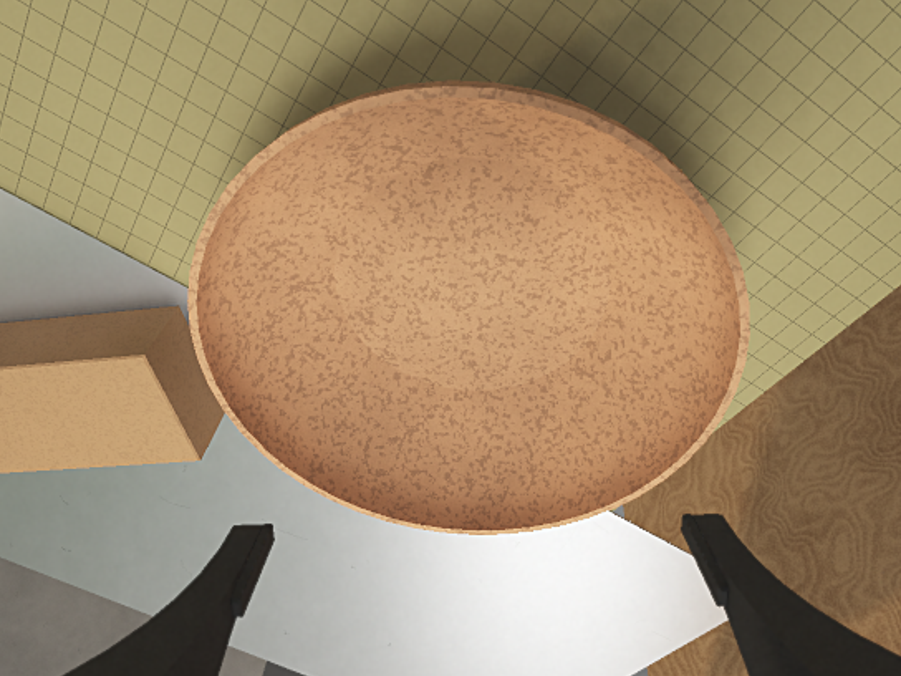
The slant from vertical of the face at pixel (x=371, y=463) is 32 degrees.
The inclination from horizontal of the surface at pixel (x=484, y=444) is 42 degrees.
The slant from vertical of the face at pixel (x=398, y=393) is 57 degrees.
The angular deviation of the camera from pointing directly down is 38 degrees.
